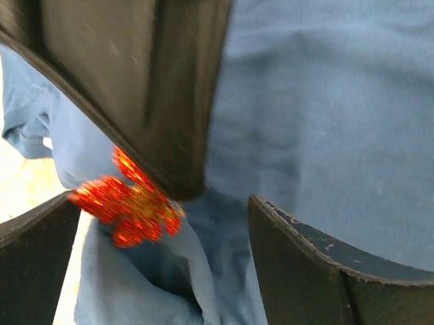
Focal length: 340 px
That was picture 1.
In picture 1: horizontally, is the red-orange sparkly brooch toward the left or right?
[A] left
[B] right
A
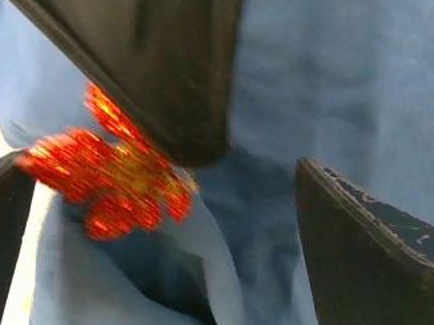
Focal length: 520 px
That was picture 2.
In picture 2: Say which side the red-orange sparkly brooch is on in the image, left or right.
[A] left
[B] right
A
